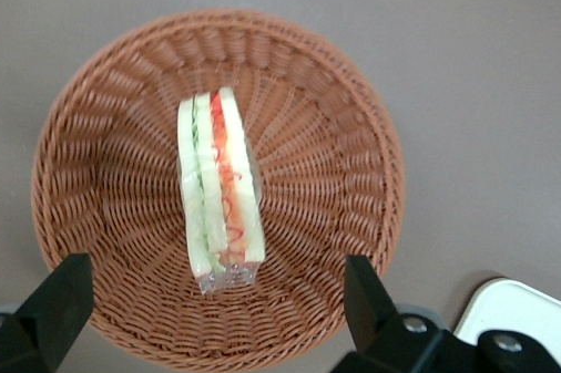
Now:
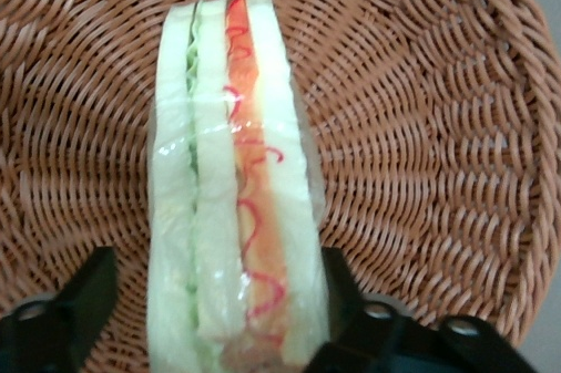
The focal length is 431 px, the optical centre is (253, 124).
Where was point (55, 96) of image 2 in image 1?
[120, 154]
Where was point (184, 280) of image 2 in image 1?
[201, 232]
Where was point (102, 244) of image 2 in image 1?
[153, 236]
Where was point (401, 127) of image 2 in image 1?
[317, 152]
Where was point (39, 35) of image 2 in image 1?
[109, 121]
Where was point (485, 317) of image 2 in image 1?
[368, 253]
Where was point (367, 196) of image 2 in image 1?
[301, 193]
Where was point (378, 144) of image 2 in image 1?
[304, 163]
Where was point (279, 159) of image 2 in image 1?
[240, 178]
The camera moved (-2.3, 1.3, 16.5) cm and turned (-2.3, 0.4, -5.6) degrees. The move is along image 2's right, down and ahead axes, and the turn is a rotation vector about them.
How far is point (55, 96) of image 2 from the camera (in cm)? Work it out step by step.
Match in image 1: (120, 154)
Lens distortion: small
With the camera's turn undone = (120, 154) rotated by (2.3, -0.4, 5.6) degrees = (115, 123)
Shift in x = 115 - 55 = 60 px
Pixels from centre = 115 - 253 = -138 px
Depth = (focal length * move right - pixels from centre * move ahead) / shift = (431 * (-2.3) - (-138) * 16.5) / 60 = (-991.3 - (-2277)) / 60 = 1285.7 / 60 = 21.4 cm
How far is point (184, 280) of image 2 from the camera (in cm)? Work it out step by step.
Match in image 1: (201, 232)
Lens distortion: small
With the camera's turn undone = (201, 232) rotated by (2.3, -0.4, 5.6) degrees = (189, 208)
Shift in y = 208 - 280 = -72 px
Pixels from centre = 208 - 124 = 84 px
Depth = (focal length * move down - pixels from centre * move ahead) / shift = (431 * 1.3 - 84 * 16.5) / (-72) = (560.3 - 1386) / (-72) = -825.7 / (-72) = 11.5 cm
